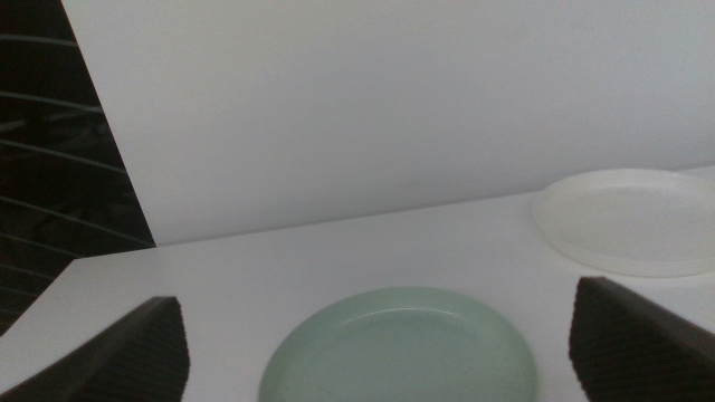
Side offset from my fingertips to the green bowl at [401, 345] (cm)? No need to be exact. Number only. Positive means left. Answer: -3
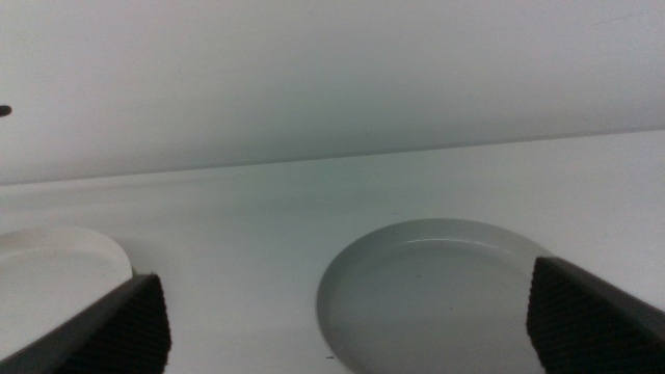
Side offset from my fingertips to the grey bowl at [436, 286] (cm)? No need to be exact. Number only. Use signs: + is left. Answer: -8
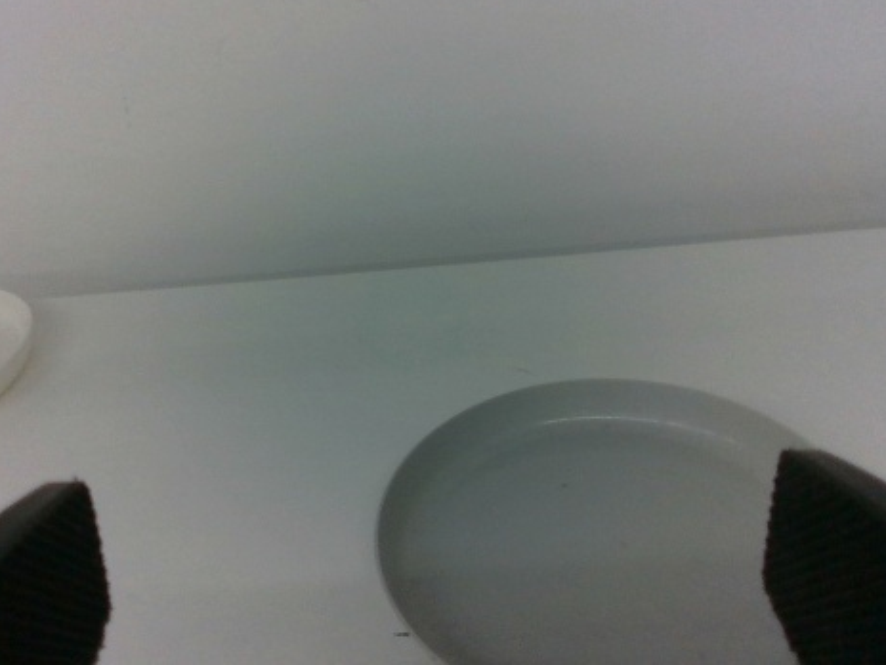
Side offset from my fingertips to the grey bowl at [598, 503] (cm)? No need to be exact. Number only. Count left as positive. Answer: -8
